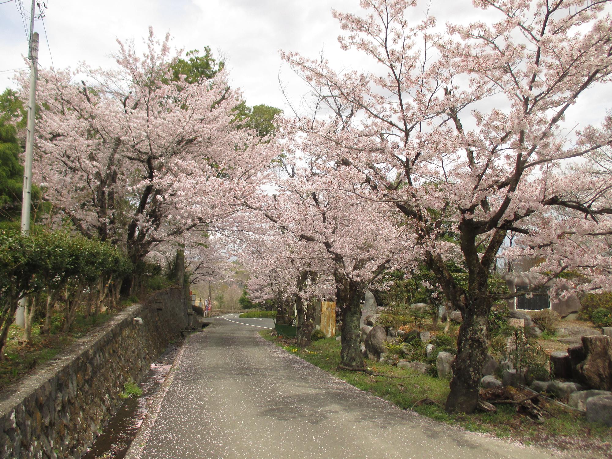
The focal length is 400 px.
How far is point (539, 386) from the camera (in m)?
6.75
